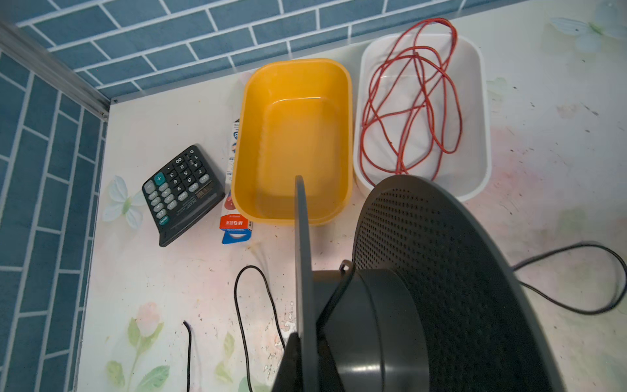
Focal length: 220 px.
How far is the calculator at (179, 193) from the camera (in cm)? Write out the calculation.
True size ≈ 11.8 cm
Edge pixels: (152, 216), (210, 169)
Size in the image = √((210 - 152)² + (216 - 169)²) = 75 px
Distance = focal length × true size / size in the image = 220 × 11.8 / 75 = 34.6 cm
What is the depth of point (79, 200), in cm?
43.2
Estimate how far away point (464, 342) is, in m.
0.084
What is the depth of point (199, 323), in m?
0.329
